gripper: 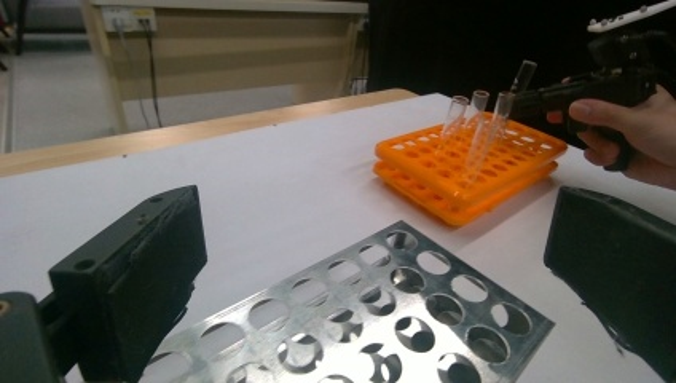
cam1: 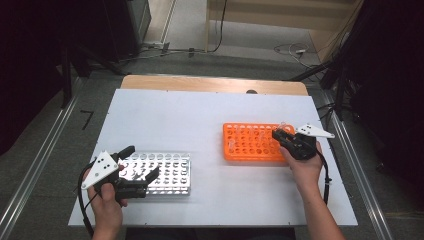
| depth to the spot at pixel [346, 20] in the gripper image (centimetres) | 181 |
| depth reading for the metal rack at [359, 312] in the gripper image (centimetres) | 16 |
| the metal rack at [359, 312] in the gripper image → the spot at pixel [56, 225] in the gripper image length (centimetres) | 28 |
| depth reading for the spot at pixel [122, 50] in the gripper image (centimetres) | 131 |
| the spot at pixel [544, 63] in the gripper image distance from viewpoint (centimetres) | 110 |
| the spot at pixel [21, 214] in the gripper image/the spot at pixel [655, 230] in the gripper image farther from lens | spot at pixel [21, 214] in the gripper image |
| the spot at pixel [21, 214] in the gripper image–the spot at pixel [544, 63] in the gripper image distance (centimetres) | 131 |
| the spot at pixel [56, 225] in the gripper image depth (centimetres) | 29 |
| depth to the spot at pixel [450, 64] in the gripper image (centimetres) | 141 |
